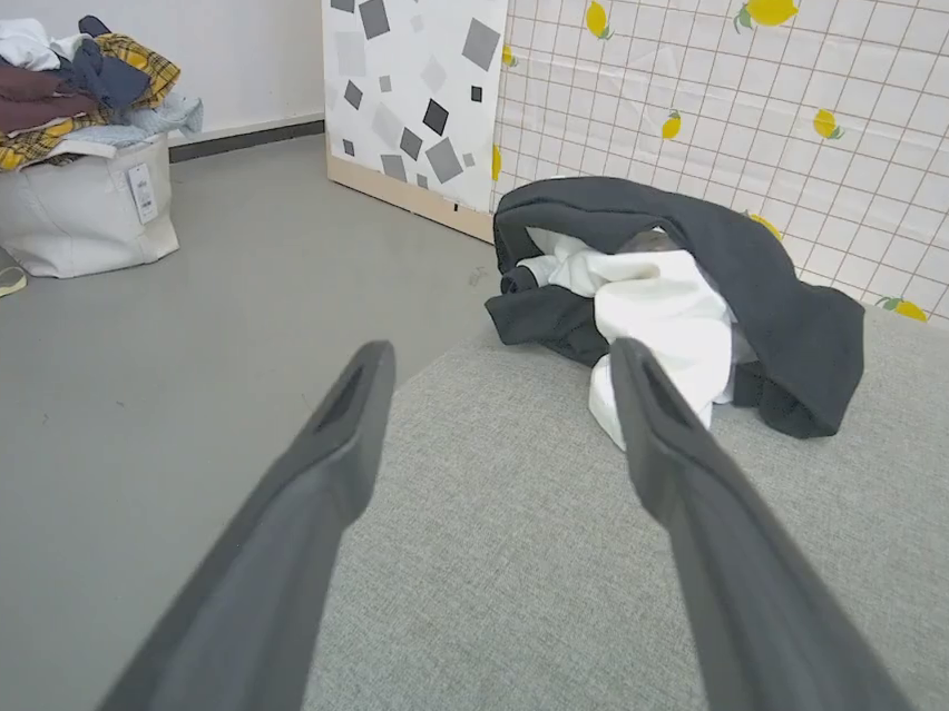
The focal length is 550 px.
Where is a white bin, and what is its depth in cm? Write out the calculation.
Pixel: (70, 211)
Endpoints: (67, 165), (92, 273)
Size in pixels = √((92 − 67)² + (273 − 165)²) = 111 px
Real size ≈ 22.5 cm
Distance = focal length × real size ÷ size in pixels = 550 × 22.5 ÷ 111 = 111.5 cm
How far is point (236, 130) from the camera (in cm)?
175.0
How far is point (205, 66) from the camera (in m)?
1.594
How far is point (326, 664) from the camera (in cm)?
20.8
